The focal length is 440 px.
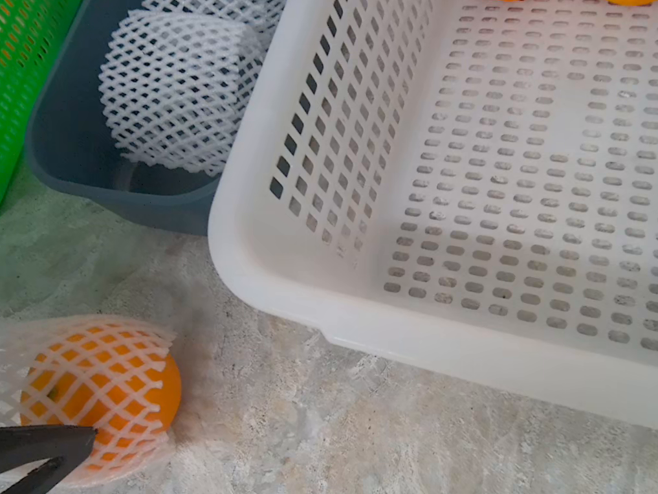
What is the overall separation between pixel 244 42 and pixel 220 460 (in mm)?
245

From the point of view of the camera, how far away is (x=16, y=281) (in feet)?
1.220

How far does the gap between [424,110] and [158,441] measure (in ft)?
0.816

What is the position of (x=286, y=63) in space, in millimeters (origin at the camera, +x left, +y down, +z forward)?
(16, -73, 210)

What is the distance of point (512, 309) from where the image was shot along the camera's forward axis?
9.08 inches

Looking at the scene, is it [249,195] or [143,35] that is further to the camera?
[143,35]

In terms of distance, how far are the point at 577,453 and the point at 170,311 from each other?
0.872 ft

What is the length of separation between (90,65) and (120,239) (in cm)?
10.8

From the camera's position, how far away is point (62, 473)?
22.5cm

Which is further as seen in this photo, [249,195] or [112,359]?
[112,359]

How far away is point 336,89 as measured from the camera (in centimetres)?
23.6

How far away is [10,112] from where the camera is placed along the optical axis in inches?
15.96

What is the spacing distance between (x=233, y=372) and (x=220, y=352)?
0.016 metres

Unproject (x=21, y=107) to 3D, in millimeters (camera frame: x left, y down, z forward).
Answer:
(239, -99, 415)

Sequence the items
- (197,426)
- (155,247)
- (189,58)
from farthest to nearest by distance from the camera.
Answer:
(155,247) → (189,58) → (197,426)

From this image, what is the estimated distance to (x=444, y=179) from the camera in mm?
274

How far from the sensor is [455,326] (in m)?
0.140

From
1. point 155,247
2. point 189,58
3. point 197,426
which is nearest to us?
point 197,426

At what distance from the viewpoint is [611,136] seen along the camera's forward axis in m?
0.251

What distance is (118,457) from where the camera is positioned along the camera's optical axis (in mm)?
244

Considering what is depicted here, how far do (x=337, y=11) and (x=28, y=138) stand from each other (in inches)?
8.17

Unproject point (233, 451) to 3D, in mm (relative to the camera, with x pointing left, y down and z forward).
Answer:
(55, 114, 259)
